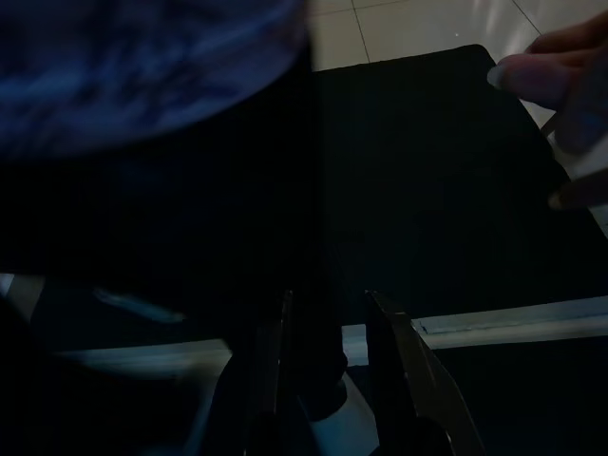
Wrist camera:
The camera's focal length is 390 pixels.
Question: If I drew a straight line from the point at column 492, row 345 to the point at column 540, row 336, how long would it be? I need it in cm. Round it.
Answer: 10

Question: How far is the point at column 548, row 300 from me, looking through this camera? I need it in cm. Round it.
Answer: 80

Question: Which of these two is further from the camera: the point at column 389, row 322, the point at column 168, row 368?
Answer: point at column 168, row 368

